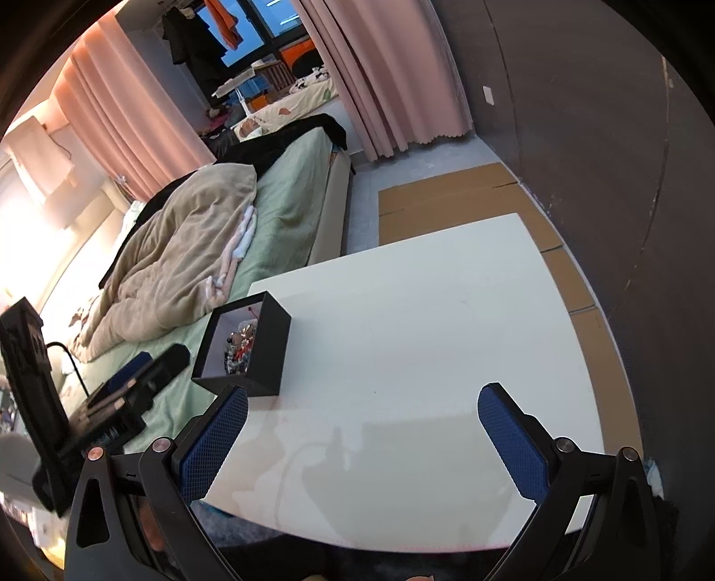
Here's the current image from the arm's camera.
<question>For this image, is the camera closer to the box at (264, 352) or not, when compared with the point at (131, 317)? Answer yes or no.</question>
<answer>Yes</answer>
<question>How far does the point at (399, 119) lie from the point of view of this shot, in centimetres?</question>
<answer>About 132.4 centimetres</answer>
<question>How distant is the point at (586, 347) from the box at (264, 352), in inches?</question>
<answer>About 29.2 inches</answer>
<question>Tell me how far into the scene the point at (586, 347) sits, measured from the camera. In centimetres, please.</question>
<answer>About 54.1 centimetres</answer>
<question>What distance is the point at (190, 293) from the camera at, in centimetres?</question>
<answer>About 46.8 centimetres</answer>
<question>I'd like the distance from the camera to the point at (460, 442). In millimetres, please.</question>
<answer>About 200 millimetres</answer>
